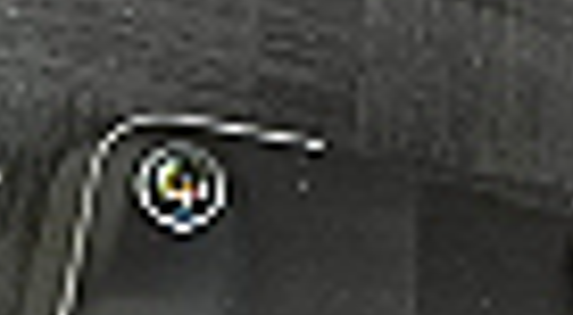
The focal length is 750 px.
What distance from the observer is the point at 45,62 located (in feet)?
2.52

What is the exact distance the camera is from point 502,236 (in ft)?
1.95

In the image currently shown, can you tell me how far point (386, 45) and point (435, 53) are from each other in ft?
0.22

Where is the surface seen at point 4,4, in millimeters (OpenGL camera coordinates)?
(-277, 150, -771)

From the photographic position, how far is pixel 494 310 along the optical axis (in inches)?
21.90

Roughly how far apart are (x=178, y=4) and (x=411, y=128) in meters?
0.30

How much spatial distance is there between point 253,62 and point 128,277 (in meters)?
0.44

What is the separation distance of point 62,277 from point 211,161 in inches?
4.56

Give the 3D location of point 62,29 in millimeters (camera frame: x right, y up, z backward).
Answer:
(-224, 128, -781)

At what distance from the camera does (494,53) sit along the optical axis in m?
0.95

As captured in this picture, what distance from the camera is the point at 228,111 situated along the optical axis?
81.2 centimetres

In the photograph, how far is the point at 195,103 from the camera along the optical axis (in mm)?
804

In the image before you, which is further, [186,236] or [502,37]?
[502,37]

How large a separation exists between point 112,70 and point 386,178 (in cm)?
36.8

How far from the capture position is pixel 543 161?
36.68 inches

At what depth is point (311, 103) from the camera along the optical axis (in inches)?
33.31

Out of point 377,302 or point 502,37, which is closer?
point 377,302

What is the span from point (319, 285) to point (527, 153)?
21.10 inches

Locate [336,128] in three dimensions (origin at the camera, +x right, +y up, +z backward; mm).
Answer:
(58, 32, -847)

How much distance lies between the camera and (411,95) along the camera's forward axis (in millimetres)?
891
